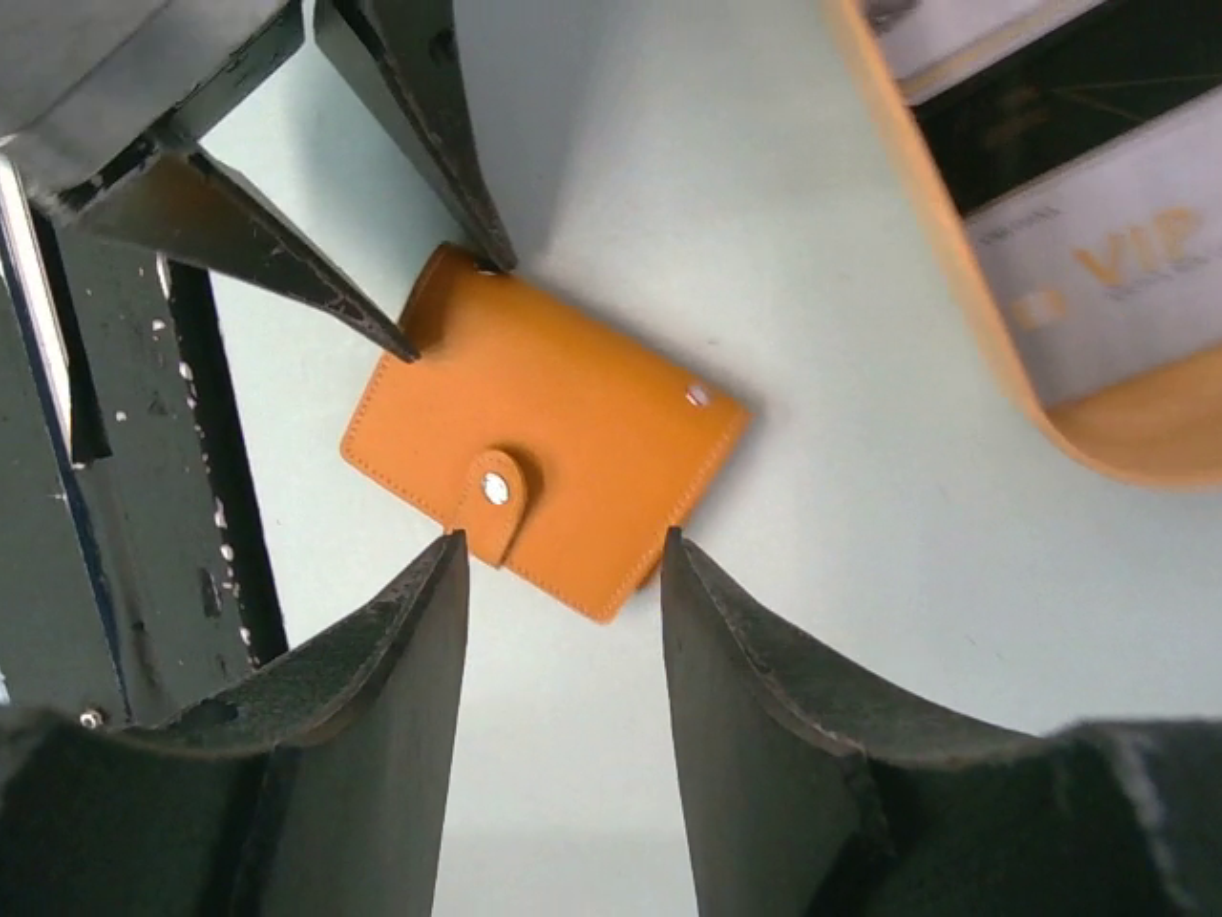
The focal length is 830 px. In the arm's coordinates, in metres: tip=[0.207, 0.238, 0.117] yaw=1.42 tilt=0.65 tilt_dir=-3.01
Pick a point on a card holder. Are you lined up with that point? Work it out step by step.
Card holder: at (545, 434)
Spot straight below the gripper: (634, 431)
Gap right in the picture ~ -0.026 m
Gap up in the picture ~ -0.002 m
Picture right, in the arm's axes = (cos(yaw), sin(yaw)) = (cos(1.42), sin(1.42)) = (0.150, 0.989)
Picture up, in the arm's axes = (-sin(yaw), cos(yaw)) = (-0.989, 0.150)
Move = gap right * picture right + gap up * picture up = -0.026 * (0.150, 0.989) + (-0.002) * (-0.989, 0.150) = (-0.002, -0.026) m
New position = tip + move = (0.207, 0.238) + (-0.002, -0.026) = (0.205, 0.212) m
Length of the move = sqrt((-0.002)**2 + (-0.026)**2) = 0.026 m
Lined up (within 0.02 m)? 0.026 >= 0.02, so no
